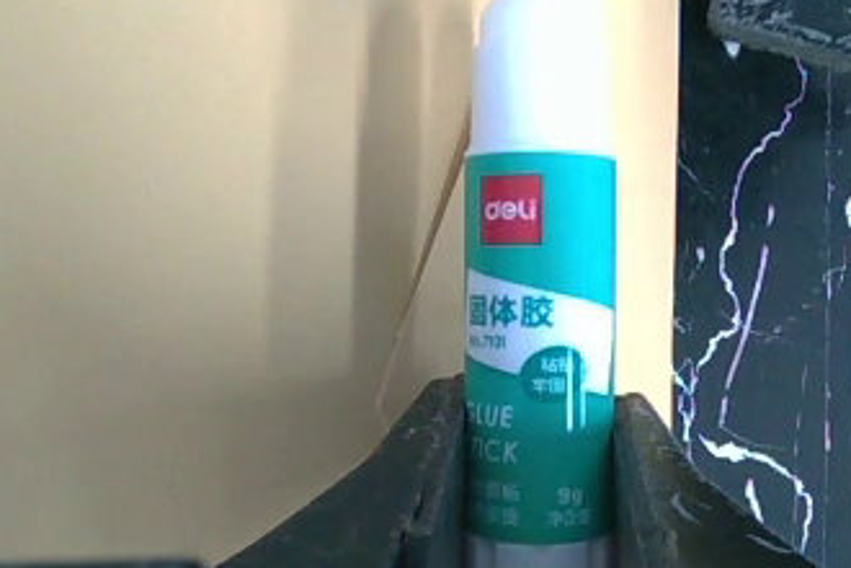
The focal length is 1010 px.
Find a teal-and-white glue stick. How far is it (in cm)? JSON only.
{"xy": [540, 311], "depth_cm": 12.1}
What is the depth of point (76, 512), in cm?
12.3
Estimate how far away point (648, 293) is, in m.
0.178
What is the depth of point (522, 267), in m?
0.121
